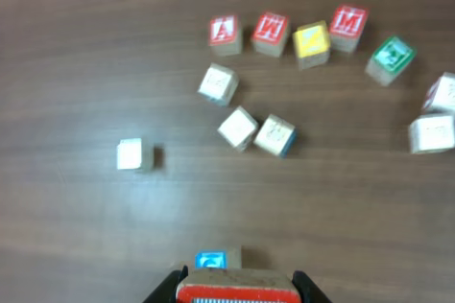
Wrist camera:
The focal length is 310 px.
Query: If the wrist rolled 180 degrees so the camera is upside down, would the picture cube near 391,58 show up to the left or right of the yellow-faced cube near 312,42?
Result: left
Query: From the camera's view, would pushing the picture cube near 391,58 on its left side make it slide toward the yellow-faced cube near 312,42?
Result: no
